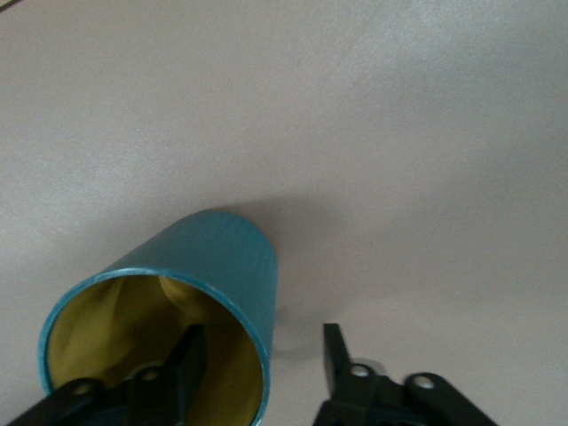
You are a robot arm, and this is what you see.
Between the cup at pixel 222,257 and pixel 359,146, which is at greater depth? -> Pixel 359,146
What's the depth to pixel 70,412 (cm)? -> 9.6 cm
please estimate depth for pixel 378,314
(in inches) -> 8.3 in
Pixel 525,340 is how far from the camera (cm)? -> 21.3 cm
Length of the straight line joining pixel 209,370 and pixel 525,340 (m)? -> 0.193 m
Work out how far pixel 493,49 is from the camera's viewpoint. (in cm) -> 17.8 cm
